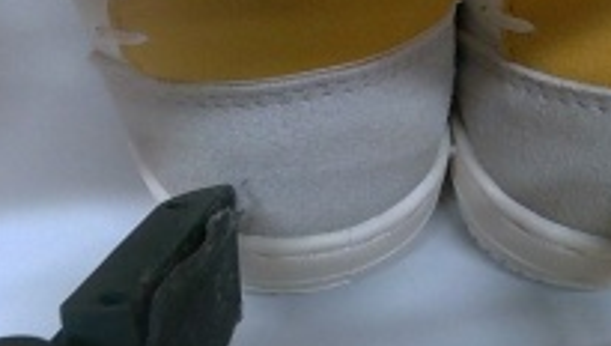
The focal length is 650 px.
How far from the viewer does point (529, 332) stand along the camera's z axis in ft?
0.405

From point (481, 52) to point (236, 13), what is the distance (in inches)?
1.36

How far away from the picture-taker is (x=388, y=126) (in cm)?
8.9

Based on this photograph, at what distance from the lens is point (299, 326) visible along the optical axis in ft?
0.418

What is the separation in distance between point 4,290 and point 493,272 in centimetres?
9.8

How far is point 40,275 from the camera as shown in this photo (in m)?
0.135

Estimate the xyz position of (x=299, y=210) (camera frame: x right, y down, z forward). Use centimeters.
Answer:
(-0.1, 0.6, 9.6)

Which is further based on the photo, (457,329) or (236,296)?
(457,329)

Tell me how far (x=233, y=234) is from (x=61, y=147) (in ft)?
0.246

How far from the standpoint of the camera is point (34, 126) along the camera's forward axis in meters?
0.154

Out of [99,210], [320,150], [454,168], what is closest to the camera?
[320,150]

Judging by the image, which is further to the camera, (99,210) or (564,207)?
(99,210)

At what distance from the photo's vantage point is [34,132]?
0.503 ft

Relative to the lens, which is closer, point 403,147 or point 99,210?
point 403,147

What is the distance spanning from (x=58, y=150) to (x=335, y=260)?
0.071m

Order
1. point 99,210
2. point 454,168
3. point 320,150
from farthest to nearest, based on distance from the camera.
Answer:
point 99,210 > point 454,168 > point 320,150

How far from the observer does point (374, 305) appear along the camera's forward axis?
129 mm

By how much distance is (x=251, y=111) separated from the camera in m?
0.101

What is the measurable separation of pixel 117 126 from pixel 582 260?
10.5 cm

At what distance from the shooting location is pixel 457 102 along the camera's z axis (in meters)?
0.100

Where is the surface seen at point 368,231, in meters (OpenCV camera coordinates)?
(0.011, 0.010, 0.109)

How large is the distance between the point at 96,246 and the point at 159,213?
0.055m

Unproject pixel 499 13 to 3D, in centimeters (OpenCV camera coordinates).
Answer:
(3.0, -2.5, 9.8)
